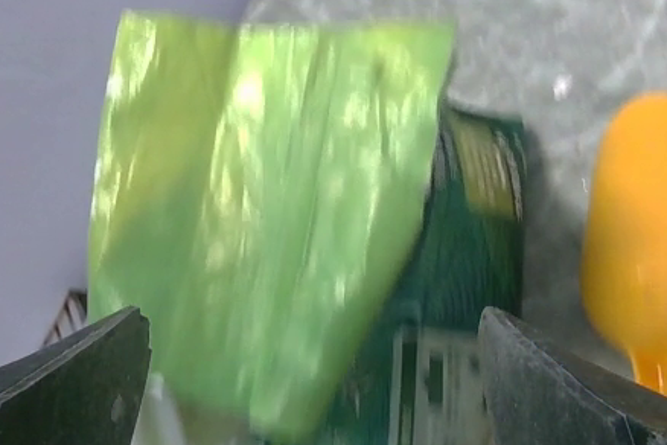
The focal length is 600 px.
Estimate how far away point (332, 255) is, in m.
0.173
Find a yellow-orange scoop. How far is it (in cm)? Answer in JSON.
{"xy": [663, 267], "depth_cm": 22.1}
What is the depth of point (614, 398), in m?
0.090
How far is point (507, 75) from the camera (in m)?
0.331
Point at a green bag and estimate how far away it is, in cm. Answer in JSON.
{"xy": [264, 163], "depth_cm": 19.1}
